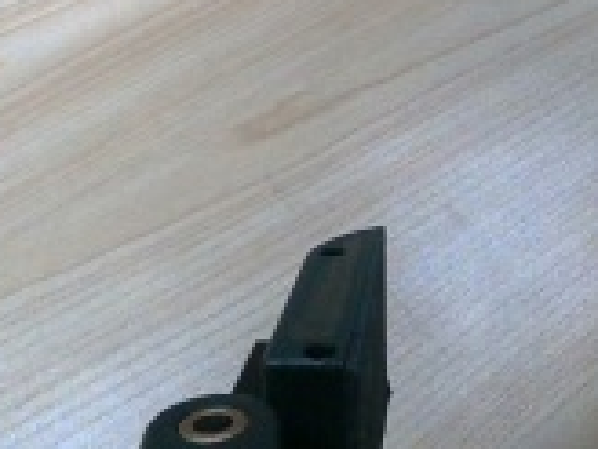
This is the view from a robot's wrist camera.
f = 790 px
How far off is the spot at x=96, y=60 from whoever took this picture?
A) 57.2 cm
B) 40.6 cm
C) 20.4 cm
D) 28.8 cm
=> C) 20.4 cm
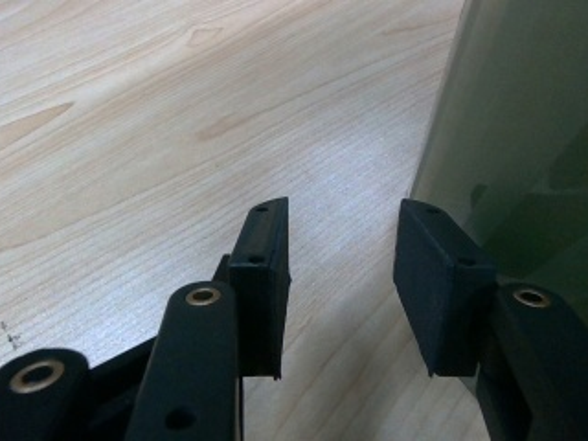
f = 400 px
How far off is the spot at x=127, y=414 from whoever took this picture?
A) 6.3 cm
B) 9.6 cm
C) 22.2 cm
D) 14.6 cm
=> A) 6.3 cm
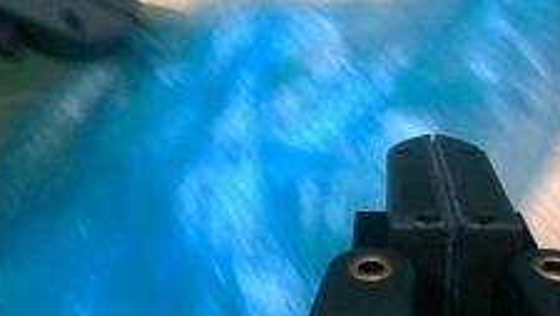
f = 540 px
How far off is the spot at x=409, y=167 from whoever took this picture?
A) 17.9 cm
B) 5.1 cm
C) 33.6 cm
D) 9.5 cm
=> D) 9.5 cm
